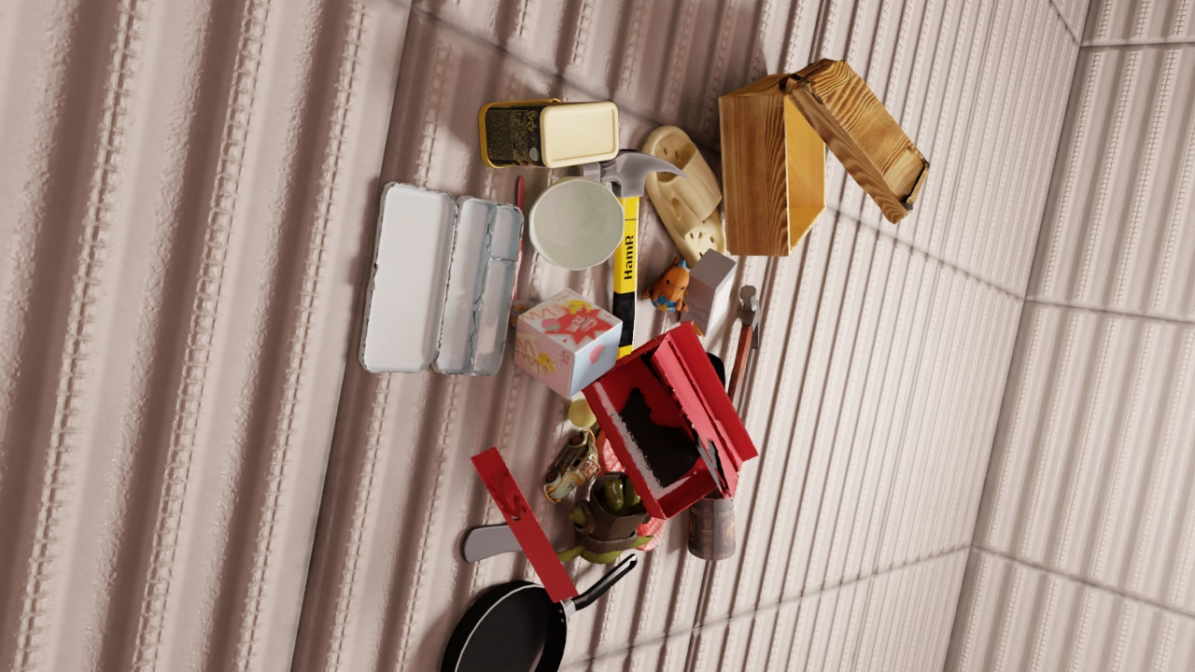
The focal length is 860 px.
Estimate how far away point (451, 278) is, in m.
0.936
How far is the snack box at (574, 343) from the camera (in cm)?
105.6
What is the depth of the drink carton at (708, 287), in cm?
128.1
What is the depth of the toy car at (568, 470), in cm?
116.7
